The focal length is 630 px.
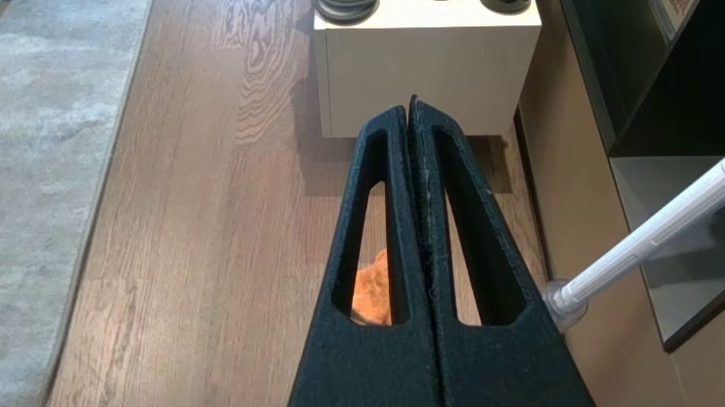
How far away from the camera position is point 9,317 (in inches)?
45.89

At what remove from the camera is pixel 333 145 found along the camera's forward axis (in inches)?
54.77

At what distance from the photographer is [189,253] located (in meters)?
1.250

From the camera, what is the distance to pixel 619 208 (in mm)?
879

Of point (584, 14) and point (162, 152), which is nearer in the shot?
point (584, 14)

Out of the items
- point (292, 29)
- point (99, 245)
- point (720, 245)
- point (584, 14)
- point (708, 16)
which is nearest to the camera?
point (708, 16)

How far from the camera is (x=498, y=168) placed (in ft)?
4.521

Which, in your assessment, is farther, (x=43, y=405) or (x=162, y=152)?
(x=162, y=152)

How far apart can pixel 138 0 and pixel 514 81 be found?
1058mm

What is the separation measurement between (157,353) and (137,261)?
0.198 meters

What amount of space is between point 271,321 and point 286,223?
0.209 m

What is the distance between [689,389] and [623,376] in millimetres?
135

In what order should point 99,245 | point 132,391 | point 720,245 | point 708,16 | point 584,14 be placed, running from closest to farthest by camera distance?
1. point 708,16
2. point 720,245
3. point 584,14
4. point 132,391
5. point 99,245

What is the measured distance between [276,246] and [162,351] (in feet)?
0.934

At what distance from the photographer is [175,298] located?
3.940 feet

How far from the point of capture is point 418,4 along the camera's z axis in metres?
1.049

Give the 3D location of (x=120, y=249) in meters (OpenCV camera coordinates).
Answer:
(-0.484, 0.089, 1.251)

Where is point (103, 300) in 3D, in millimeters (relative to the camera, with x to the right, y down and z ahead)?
(-494, 181, 1197)

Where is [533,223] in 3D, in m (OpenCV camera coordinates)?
(0.349, 0.039, 1.301)

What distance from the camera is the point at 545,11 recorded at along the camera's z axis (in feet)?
3.777

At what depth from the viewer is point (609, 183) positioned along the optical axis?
36.09 inches

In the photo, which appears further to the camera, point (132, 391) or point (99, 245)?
point (99, 245)

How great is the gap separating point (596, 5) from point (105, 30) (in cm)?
120.6
